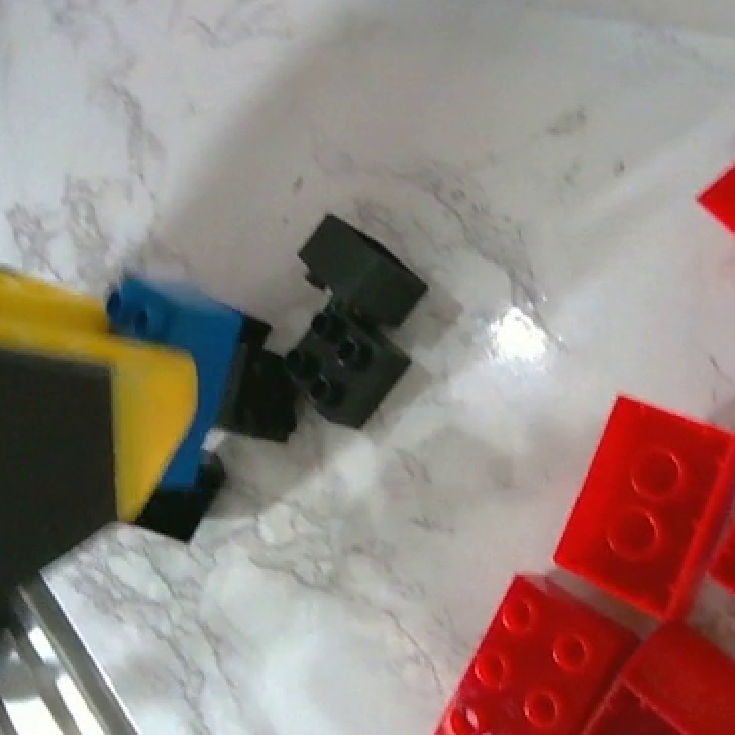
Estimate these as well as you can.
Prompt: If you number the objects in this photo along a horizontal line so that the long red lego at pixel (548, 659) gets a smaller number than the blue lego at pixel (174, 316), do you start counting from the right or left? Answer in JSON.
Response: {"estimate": "right"}

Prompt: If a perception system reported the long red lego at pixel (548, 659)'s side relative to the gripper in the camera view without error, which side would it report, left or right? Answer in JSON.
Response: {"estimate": "right"}

